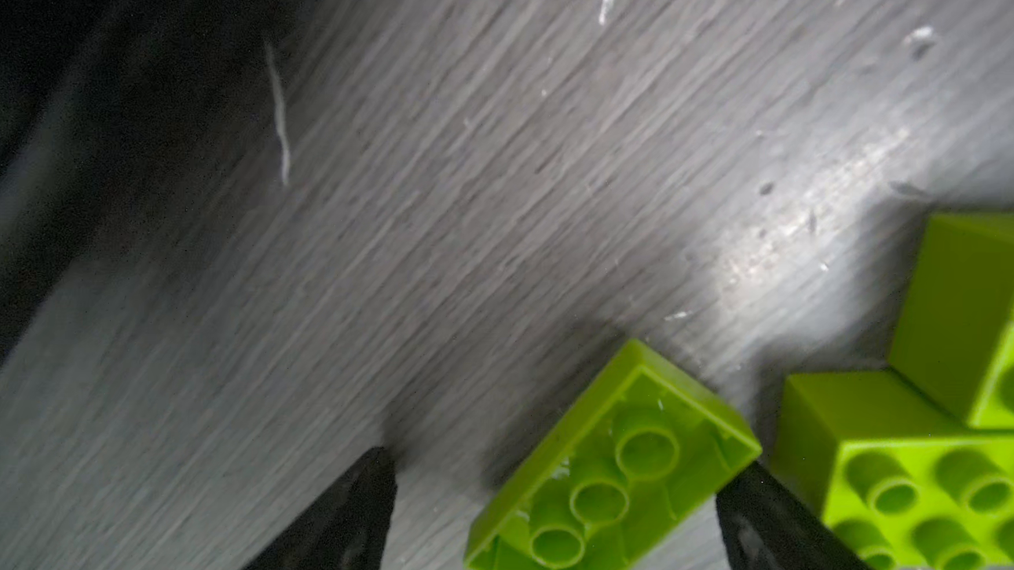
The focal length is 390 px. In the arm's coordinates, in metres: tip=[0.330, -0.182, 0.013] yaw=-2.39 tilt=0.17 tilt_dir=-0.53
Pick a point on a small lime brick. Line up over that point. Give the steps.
Small lime brick: at (647, 445)
Where the gripper would land: (547, 474)
Gap right in the image ≈ 0.021 m
Gap up in the image ≈ 0.016 m
Image right, in the arm's axes = (cos(yaw), sin(yaw)) = (cos(-2.39), sin(-2.39)) = (-0.731, -0.683)
Image up, in the arm's axes = (-sin(yaw), cos(yaw)) = (0.683, -0.731)
Move = gap right × image right + gap up × image up = 0.021 × (-0.731, -0.683) + 0.016 × (0.683, -0.731) = (-0.004, -0.026) m
New position = tip + move = (0.330, -0.182) + (-0.004, -0.026) = (0.326, -0.208) m
Distance to move = √((-0.004)² + (-0.026)²) = 0.026 m
Lined up to begin with (within 0.02 m)? 0.026 ≥ 0.02, so no
